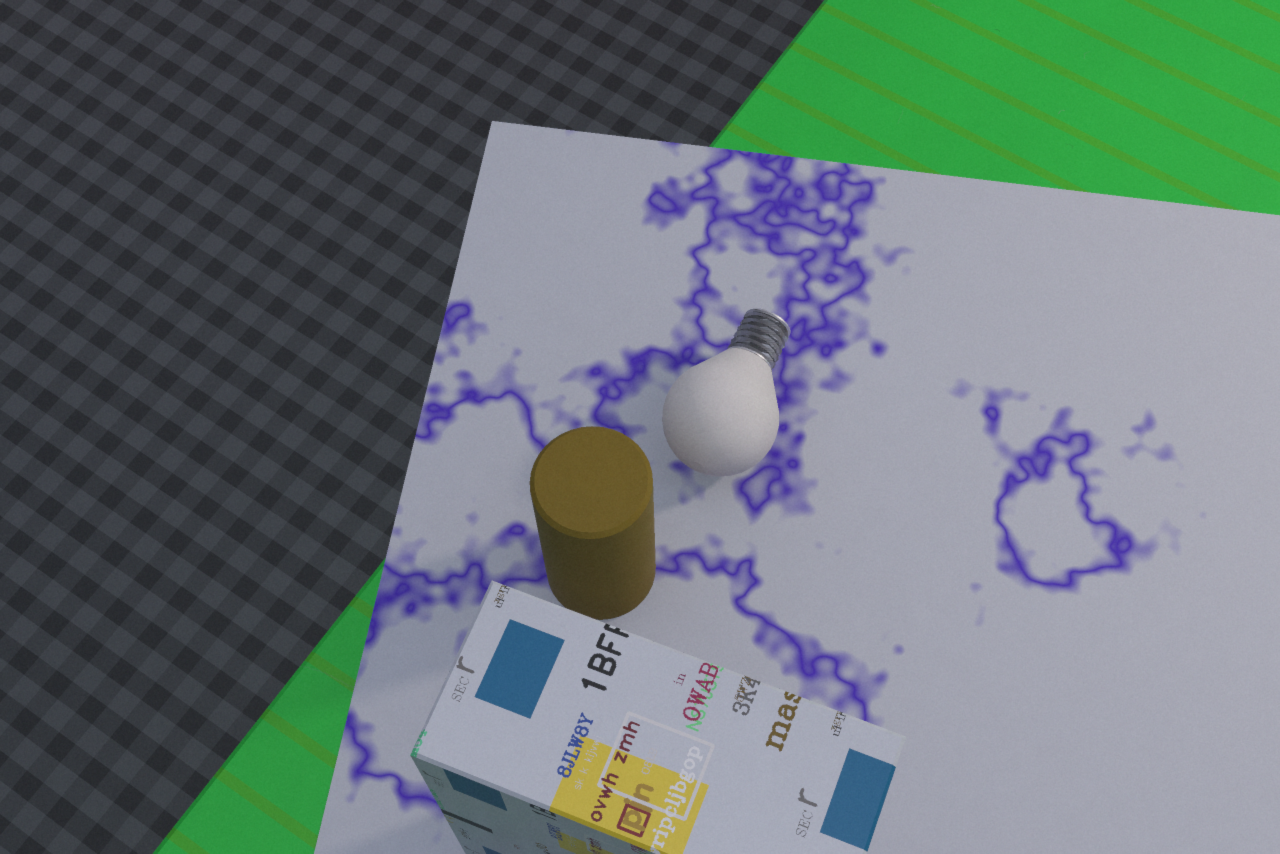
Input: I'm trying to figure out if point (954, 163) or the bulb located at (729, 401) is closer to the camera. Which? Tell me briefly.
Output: The bulb located at (729, 401), it seems.
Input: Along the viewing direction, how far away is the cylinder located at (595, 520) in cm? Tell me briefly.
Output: 46.4 cm or so.
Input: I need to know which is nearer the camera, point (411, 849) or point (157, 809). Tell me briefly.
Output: Point (411, 849) sits closer.
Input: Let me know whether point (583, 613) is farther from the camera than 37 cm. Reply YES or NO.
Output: YES
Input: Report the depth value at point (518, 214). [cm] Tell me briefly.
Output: 59.3 cm from the camera.
